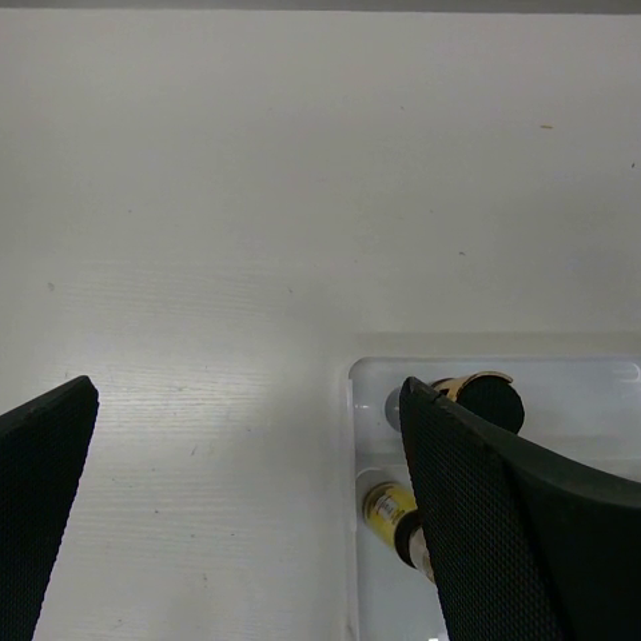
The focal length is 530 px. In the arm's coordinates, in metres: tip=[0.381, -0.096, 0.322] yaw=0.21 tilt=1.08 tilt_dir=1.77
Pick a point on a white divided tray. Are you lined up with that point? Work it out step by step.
White divided tray: at (608, 413)
Spot straight below the gripper: (254, 415)
Gap right in the image ≈ 0.304 m
Gap up in the image ≈ 0.004 m
Image right, in the arm's axes = (cos(yaw), sin(yaw)) = (cos(0.21), sin(0.21)) = (0.978, 0.208)
Image up, in the arm's axes = (-sin(yaw), cos(yaw)) = (-0.208, 0.978)
Move = gap right × image right + gap up × image up = 0.304 × (0.978, 0.208) + 0.004 × (-0.208, 0.978) = (0.296, 0.067) m
New position = tip + move = (0.381, -0.096) + (0.296, 0.067) = (0.677, -0.029) m
Distance to move = √(0.296² + 0.067²) = 0.303 m
Lined up (within 0.02 m)? 0.303 ≥ 0.02, so no
